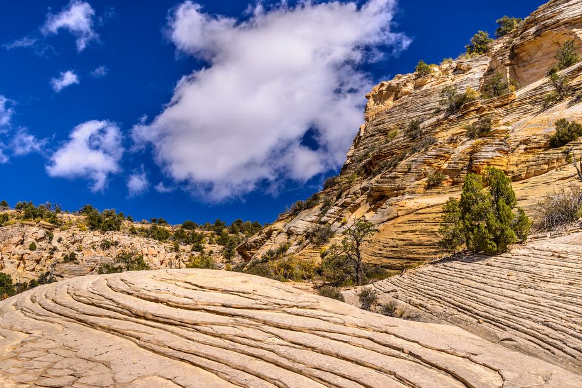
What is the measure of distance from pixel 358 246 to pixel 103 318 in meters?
20.5

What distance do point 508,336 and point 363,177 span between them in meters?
33.2

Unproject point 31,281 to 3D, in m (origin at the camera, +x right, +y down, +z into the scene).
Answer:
(-26.30, 8.89, 36.84)

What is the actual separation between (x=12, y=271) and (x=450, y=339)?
45.0m

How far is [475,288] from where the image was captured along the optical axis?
45.2ft

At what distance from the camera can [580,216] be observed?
57.8ft

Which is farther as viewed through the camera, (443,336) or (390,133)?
(390,133)

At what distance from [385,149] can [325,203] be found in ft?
31.8

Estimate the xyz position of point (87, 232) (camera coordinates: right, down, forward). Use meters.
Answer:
(-27.51, 5.20, 48.86)

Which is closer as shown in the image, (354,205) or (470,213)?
(470,213)

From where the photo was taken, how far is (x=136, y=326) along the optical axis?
826 cm

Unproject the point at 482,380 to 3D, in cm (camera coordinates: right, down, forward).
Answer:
(353, 342, 644)

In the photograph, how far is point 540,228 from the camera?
19.2 m

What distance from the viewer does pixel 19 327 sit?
886cm

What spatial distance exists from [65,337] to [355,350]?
6.35 meters

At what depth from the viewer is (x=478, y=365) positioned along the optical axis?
7176 millimetres

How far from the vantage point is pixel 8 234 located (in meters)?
42.8

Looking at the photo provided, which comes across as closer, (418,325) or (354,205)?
(418,325)

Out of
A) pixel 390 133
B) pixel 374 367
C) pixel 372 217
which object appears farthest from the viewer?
pixel 390 133

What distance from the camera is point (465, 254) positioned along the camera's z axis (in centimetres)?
1849

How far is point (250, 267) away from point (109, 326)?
2689cm

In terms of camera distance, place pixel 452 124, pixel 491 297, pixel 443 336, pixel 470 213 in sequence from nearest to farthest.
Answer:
pixel 443 336
pixel 491 297
pixel 470 213
pixel 452 124

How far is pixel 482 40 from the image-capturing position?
59.4m
